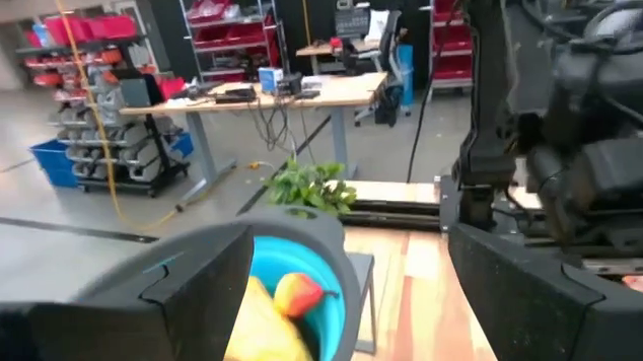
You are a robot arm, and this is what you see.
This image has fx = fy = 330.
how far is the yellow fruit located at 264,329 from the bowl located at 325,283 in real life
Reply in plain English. The direct distance between the bowl located at 325,283 and the yellow fruit located at 264,329 works out to 5.0 centimeters.
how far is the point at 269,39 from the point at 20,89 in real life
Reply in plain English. The direct distance between the point at 20,89 and the point at 269,39 works out to 401.9 centimeters.
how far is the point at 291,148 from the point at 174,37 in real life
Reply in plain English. The direct distance between the point at 174,37 and the point at 291,148 works out to 306.3 centimeters.
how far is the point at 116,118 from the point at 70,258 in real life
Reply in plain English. The direct distance between the point at 70,258 and the point at 116,118 works out to 106.0 centimeters.
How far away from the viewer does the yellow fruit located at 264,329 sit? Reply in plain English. The estimated depth of the yellow fruit located at 264,329 from the camera is 21.4 centimeters.
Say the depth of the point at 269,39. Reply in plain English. From the viewpoint of this photo, the point at 269,39 is 449.5 centimeters away.
